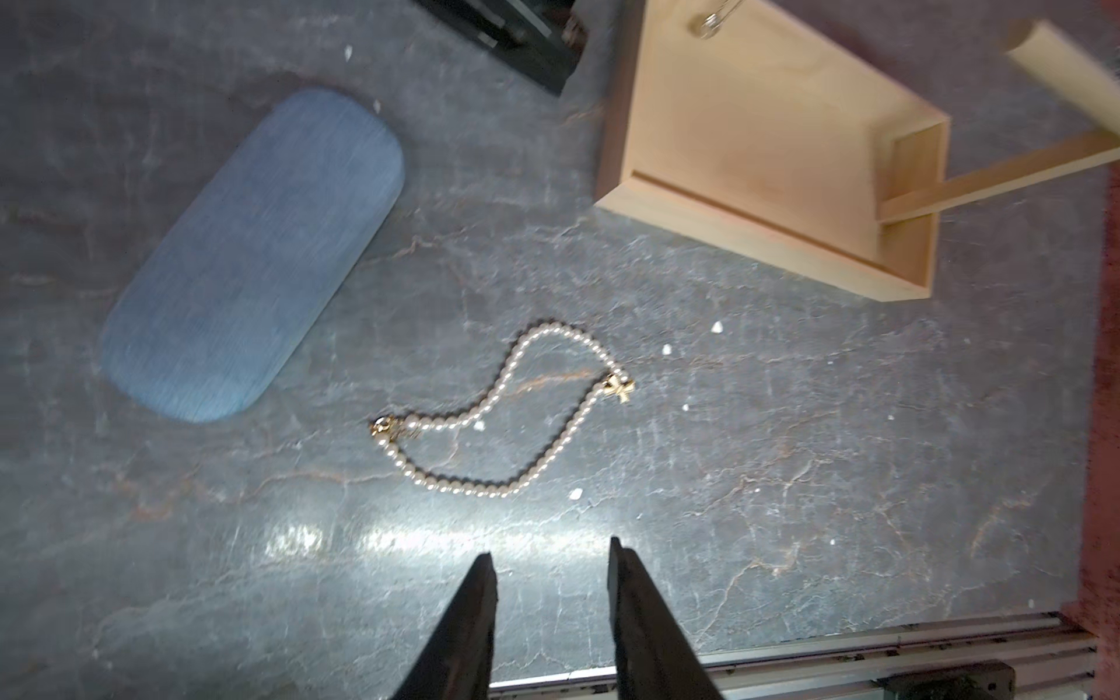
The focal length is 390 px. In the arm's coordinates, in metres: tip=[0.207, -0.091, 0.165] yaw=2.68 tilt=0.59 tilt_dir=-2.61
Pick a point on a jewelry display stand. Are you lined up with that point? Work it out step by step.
Jewelry display stand: at (772, 151)
Where the gripper would land: (468, 441)
Gap right in the picture ≈ 0.241 m
Gap up in the picture ≈ 0.203 m
Picture right, in the arm's axes = (cos(yaw), sin(yaw)) = (cos(2.68), sin(2.68)) = (-0.895, 0.445)
Picture up, in the arm's axes = (-sin(yaw), cos(yaw)) = (-0.445, -0.895)
Move = gap right × picture right + gap up × picture up = 0.241 × (-0.895, 0.445) + 0.203 × (-0.445, -0.895) = (-0.306, -0.074) m
Goal = tip + move = (0.207, -0.091) + (-0.306, -0.074) = (-0.099, -0.165) m
Distance to move = √((-0.306)² + (-0.074)²) = 0.315 m
Lined up (within 0.02 m)? 0.315 ≥ 0.02, so no
